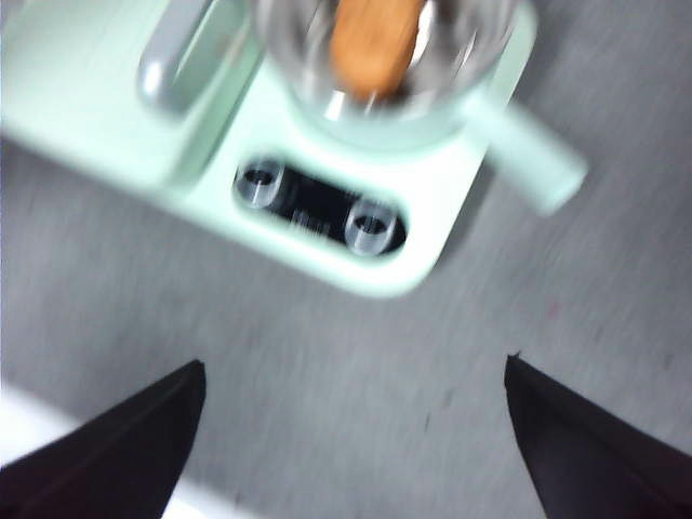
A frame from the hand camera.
> Checking: how far is the point at [583, 407] from my camera right now (mm)? Return JSON.
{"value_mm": 95}
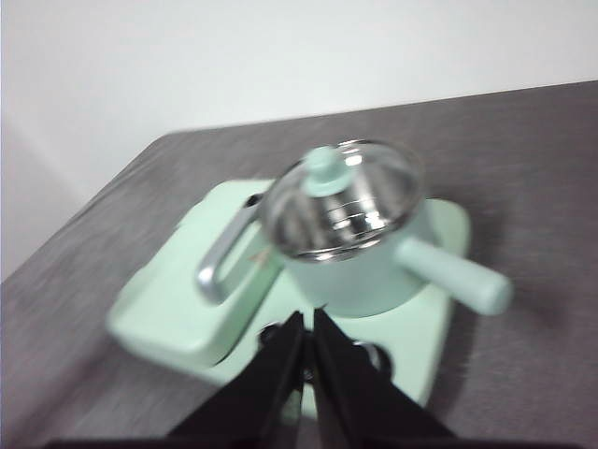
> Checking: how far is the point at [206, 337] from my camera right now (mm)? Return JSON.
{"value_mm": 401}
